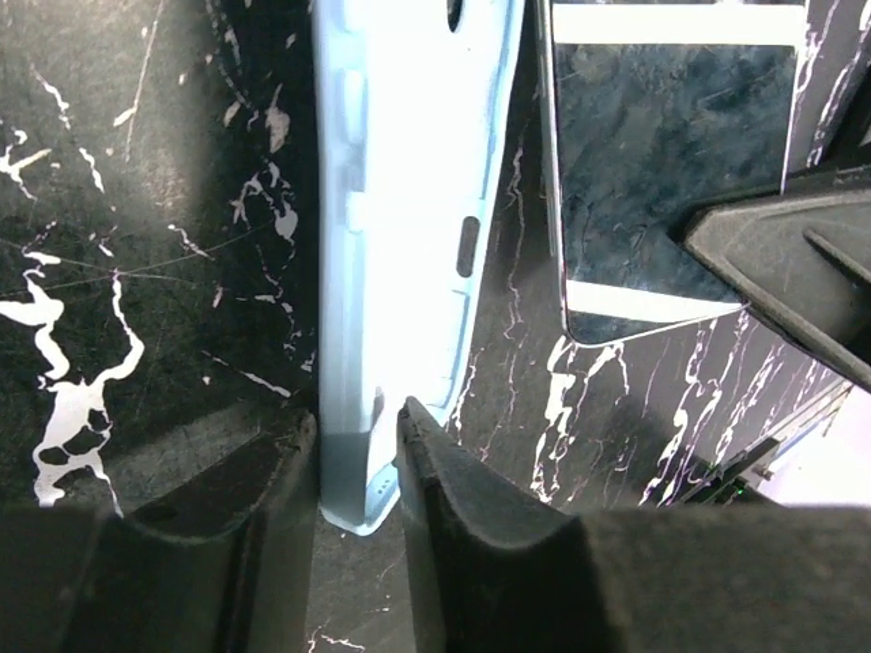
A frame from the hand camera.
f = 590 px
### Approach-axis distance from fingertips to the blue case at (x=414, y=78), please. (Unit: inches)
I'd say 1.2 in.

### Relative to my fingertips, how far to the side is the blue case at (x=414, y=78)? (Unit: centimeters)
It's 1.2 cm right.

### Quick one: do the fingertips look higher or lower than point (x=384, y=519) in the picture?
In the picture, the fingertips appear higher than point (x=384, y=519).

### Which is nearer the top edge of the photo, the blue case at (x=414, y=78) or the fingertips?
The blue case at (x=414, y=78) is nearer the top of the photo than the fingertips.

